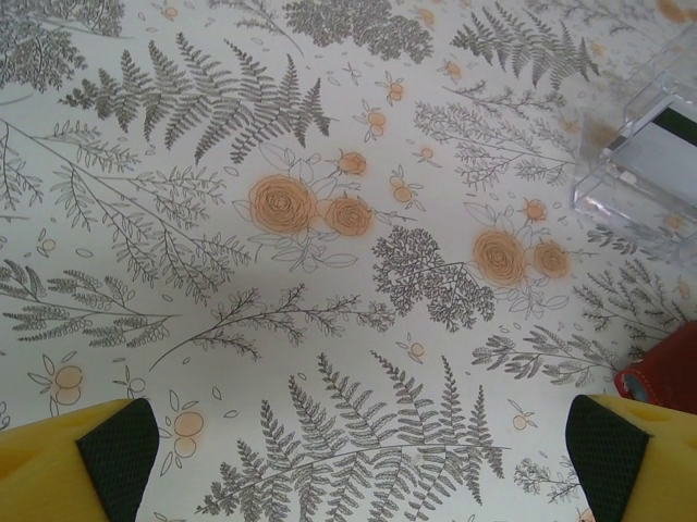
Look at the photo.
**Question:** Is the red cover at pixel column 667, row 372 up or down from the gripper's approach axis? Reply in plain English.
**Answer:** In the tool frame, the vertical direction toward the red cover at pixel column 667, row 372 is down.

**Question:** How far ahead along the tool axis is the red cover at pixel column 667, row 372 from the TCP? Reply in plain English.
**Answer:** For the fingertips to be even with the red cover at pixel column 667, row 372, the arm must advance 13.8cm.

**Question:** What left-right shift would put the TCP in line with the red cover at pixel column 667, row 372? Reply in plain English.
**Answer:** I need to move sideways to line up with the red cover at pixel column 667, row 372, and the move is 19.5cm right.

